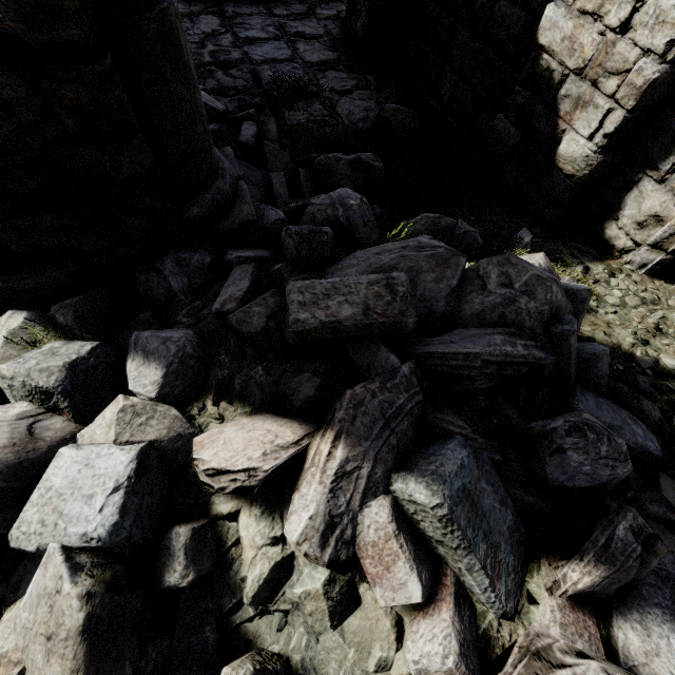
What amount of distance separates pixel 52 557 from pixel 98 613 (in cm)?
25

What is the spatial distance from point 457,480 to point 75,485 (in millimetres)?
1514

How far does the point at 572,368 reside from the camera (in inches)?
82.7

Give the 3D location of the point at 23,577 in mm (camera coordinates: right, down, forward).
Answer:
(-1417, 1084, 1524)

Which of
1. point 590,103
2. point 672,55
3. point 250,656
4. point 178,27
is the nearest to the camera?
point 250,656

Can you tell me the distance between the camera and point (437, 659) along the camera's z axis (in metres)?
1.18

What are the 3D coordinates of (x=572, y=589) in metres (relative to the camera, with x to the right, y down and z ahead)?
(0.91, 0.97, 1.31)

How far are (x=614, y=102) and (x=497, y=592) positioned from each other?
380 centimetres

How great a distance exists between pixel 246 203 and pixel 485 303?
1.95 metres

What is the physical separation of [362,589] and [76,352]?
177 centimetres

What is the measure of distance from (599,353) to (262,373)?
216 cm

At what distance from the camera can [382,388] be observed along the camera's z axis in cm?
143

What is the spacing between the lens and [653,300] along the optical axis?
3146mm

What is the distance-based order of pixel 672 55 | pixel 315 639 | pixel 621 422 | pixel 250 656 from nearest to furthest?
1. pixel 250 656
2. pixel 315 639
3. pixel 621 422
4. pixel 672 55

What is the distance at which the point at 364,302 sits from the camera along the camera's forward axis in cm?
175

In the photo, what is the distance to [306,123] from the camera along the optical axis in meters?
5.22

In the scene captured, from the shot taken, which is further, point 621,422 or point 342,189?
point 342,189

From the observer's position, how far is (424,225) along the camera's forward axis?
329 cm

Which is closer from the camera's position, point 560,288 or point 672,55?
point 560,288

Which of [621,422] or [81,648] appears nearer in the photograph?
[81,648]

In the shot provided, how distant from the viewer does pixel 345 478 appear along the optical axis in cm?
136

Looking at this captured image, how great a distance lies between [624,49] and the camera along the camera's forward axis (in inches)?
107

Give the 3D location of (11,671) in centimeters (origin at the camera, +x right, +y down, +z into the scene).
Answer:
(-113, 116, 117)
